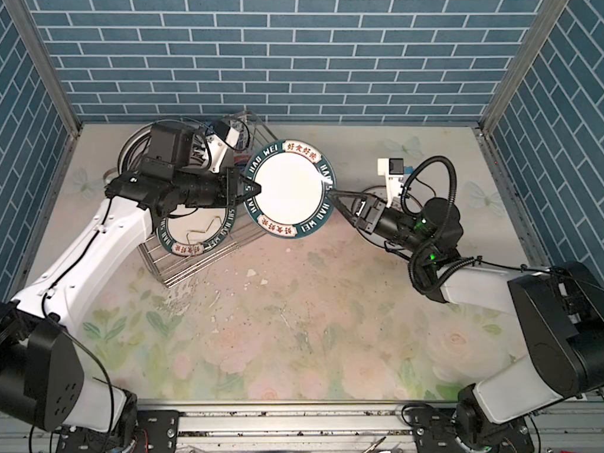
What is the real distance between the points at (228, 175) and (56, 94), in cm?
71.1
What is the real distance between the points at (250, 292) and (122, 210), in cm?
45.7
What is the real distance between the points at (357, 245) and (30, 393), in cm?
72.5
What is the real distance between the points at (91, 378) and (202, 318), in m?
0.228
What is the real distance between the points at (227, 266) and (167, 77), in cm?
51.2
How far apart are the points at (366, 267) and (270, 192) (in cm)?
32.3
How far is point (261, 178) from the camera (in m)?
0.785
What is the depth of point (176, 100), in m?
1.214
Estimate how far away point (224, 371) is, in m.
0.820
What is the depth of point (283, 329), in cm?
87.3
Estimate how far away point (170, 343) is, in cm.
85.6
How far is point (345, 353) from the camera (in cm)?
84.7
